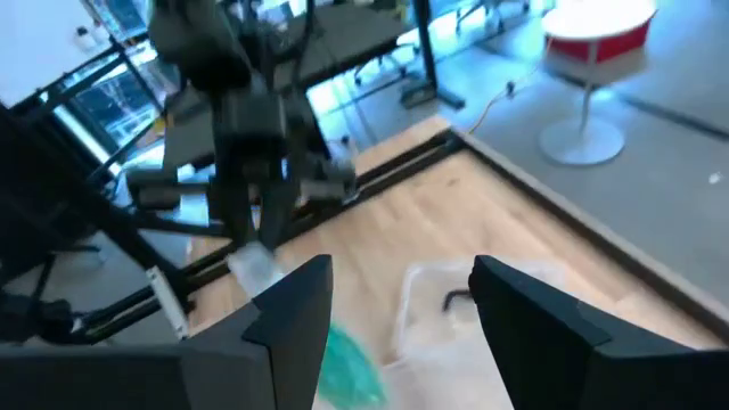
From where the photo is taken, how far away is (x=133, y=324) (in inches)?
31.34

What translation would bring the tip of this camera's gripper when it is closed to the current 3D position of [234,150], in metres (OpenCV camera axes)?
(-0.118, -0.062, 0.179)

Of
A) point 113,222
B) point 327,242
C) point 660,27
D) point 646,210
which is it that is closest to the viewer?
point 113,222

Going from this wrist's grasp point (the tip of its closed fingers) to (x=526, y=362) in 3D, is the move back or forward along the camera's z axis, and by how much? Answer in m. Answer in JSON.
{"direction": "back", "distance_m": 0.032}

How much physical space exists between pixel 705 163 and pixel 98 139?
3.938 metres

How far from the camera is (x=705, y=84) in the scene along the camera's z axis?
1.982 meters

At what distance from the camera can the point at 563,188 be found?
69.14 inches

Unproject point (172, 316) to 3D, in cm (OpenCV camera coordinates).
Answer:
(-40.0, 22.1, 73.5)

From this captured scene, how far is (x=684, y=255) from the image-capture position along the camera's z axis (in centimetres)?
136.6

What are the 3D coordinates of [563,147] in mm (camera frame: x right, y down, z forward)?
(1001, -307, 1916)

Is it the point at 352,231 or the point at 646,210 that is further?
the point at 646,210

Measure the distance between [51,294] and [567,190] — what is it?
2994 millimetres

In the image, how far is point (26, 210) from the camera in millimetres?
2259

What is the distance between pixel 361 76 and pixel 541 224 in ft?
9.447

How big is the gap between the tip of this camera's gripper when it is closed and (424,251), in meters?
0.617

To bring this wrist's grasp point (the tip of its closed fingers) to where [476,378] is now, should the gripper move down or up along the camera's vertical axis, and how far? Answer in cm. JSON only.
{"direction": "down", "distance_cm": 22.9}

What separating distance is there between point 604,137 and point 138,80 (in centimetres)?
342.5

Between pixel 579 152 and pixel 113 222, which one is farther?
pixel 579 152

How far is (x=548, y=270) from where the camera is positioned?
24.19 inches

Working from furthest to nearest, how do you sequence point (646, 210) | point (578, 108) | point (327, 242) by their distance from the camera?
point (578, 108)
point (646, 210)
point (327, 242)

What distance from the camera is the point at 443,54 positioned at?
317.4 centimetres

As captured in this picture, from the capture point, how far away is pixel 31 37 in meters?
2.317

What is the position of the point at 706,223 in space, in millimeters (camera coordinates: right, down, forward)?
(1313, 69, 1431)

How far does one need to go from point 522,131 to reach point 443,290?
5.832ft

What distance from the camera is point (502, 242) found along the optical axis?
0.680 meters

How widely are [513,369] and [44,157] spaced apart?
2.372 feet
